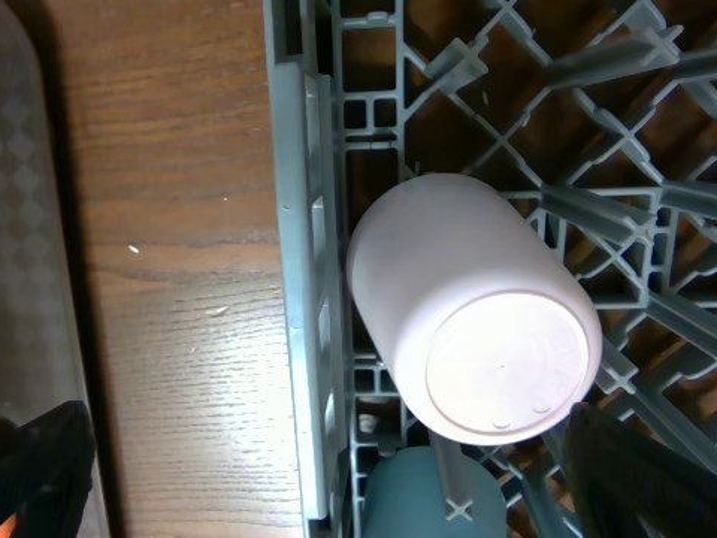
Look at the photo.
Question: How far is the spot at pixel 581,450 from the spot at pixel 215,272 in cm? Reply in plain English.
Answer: About 21.0 cm.

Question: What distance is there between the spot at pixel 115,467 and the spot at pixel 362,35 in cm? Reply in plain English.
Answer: Approximately 29.1 cm.

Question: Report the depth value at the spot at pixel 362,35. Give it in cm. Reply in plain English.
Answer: Estimated at 21.9 cm.

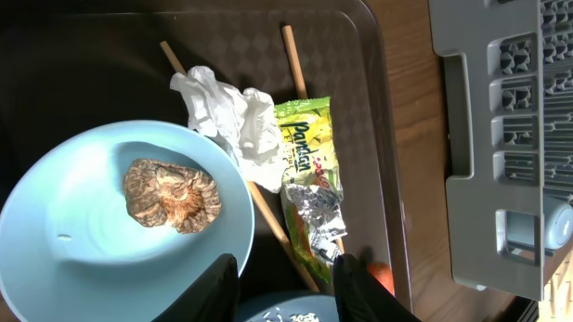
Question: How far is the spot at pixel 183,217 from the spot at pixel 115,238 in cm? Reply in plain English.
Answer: About 4.2 cm.

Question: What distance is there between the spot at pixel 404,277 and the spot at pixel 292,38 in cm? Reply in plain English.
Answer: Approximately 28.5 cm.

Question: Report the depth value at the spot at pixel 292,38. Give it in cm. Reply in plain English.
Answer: Estimated at 24.2 cm.

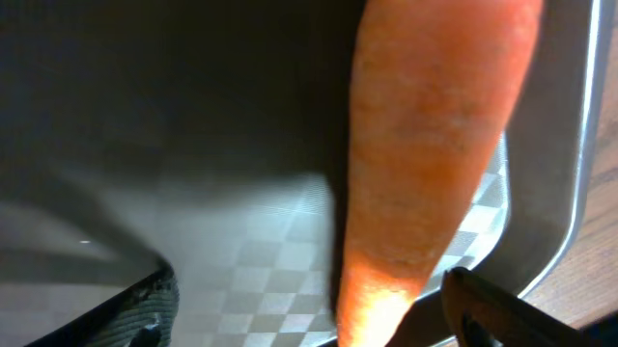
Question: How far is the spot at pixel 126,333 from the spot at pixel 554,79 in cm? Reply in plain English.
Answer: About 11.6 cm.

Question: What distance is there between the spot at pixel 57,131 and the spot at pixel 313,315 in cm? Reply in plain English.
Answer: Approximately 10.5 cm.

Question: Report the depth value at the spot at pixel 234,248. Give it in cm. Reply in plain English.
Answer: Estimated at 9.7 cm.

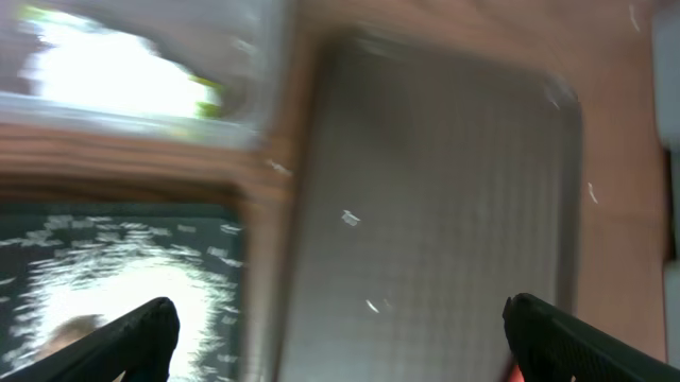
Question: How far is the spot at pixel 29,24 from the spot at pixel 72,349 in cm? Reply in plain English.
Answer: About 36.4 cm.

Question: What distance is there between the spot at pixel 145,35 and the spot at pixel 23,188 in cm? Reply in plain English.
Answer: Approximately 16.6 cm.

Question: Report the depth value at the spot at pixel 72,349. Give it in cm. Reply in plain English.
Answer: Estimated at 6.4 cm.

